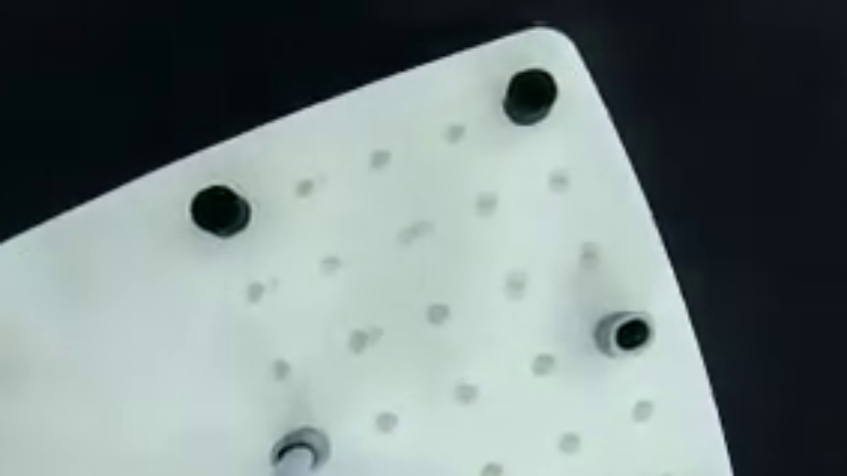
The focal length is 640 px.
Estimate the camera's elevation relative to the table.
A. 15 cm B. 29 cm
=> A
